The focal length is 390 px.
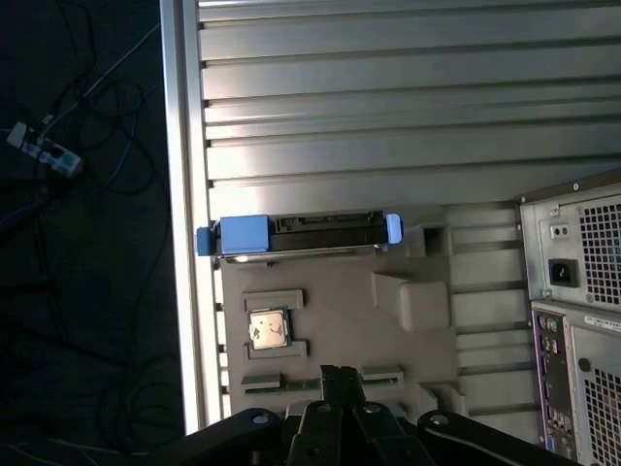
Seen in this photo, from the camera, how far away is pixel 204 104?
1.232 ft

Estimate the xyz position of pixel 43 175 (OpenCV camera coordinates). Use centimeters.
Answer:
(-80.8, -18.8, 114.9)

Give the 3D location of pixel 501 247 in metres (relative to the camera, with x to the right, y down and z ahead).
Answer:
(0.187, 0.009, 0.374)

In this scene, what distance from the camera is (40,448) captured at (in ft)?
3.80

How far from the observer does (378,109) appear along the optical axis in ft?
1.23

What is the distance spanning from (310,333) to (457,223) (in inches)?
7.01

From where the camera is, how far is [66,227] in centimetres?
116.4

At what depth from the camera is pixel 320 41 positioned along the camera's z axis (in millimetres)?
377

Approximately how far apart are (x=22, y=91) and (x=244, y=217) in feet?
4.45

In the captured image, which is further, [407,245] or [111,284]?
[111,284]

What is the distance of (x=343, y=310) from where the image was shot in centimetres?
36.2

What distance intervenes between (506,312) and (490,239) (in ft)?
0.24

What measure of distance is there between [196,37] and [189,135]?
0.10m

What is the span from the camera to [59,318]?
45.61 inches

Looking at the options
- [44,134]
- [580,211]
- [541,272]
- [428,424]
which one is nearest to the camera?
[428,424]

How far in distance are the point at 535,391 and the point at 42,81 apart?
1465 millimetres

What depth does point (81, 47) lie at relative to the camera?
1.18 m

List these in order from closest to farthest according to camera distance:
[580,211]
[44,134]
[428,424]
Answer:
1. [428,424]
2. [580,211]
3. [44,134]

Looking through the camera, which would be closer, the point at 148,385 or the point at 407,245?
the point at 407,245

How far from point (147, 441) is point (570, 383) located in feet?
4.00

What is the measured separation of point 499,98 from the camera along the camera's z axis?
378 mm

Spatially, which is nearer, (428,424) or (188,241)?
(428,424)

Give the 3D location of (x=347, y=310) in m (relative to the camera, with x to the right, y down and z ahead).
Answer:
(0.035, 0.068, 0.362)
